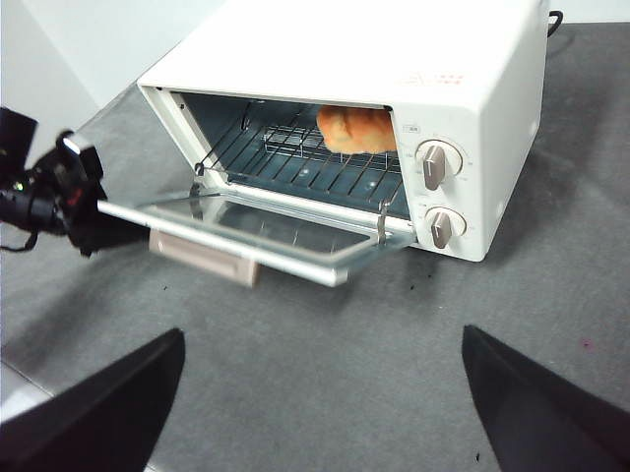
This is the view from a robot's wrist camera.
> Judge whether the orange bread at (356, 131) lies more than 11 inches away from the camera. Return a boolean.
True
> Which of these is closer to the viewer: the point at (298, 199) or the point at (355, 132)?
point at (355, 132)
> depth from camera for the point at (347, 300)
Use inches. Just the number.
18.4
> Depth of the point at (374, 415) from the viewer (inches)? Just the number.
15.2
> Please determine how far apart the point at (374, 415) and the orange bread at (356, 131) are. Use inches. Just the number.
9.9
> distance from the point at (502, 91) to the point at (208, 84) (inches)? Just the number.
10.4
